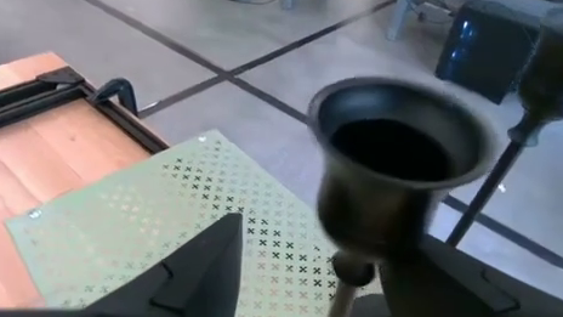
> What's the camera's distance to pixel (44, 244)? (Unit: metres)
0.31
> How far away from the viewer does pixel (398, 50) sit? (Unit: metres)
2.88
> Please give distance of pixel (334, 78) from pixel (44, 244). (Unit: metres)
2.33
> Is pixel (334, 78) in front of pixel (374, 1), as seen from the camera?
Yes
> is pixel (351, 69) closer than 2 m to the camera
No
